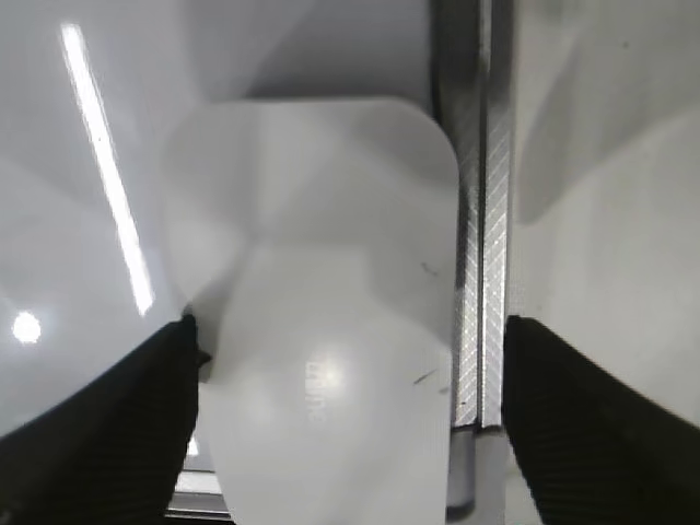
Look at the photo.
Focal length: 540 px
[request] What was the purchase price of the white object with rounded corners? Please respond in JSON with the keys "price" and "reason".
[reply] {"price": null, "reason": "The purchase price cannot be determined from the photo."}
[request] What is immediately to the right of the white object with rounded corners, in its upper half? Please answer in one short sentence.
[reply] A textured metallic strip is immediately to its right.
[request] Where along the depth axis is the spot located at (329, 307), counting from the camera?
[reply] 11.7 cm
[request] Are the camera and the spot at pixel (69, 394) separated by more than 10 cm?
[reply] Yes
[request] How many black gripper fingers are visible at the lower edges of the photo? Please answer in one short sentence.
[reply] Two black gripper fingers are visible.
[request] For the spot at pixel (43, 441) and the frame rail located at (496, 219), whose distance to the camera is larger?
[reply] The frame rail located at (496, 219)
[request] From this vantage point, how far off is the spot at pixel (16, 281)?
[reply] 17.0 cm
